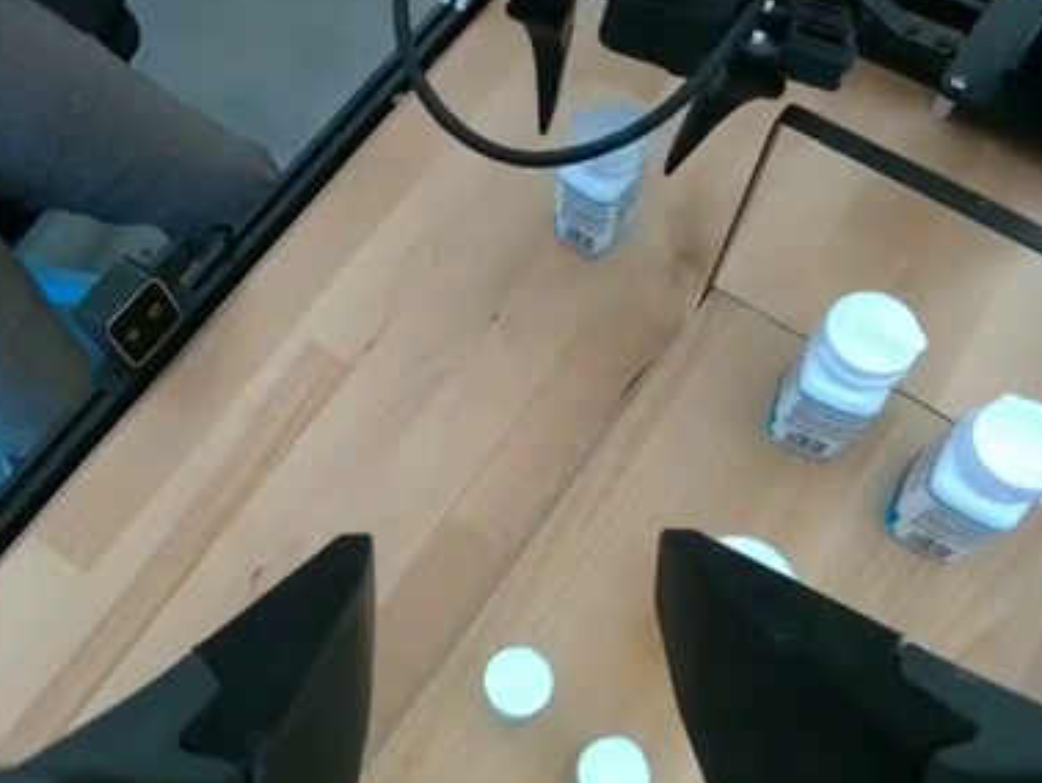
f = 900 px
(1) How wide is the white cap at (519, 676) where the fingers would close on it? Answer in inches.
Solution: About 1.0 inches.
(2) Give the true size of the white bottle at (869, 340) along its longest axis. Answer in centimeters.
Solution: About 8.4 centimeters.
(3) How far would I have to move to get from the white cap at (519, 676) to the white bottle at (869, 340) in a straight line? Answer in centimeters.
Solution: About 19.7 centimeters.
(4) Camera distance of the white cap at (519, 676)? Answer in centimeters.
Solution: About 34.4 centimeters.
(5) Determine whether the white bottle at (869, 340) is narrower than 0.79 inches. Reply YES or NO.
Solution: NO.
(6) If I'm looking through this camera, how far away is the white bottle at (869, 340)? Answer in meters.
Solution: About 0.364 meters.
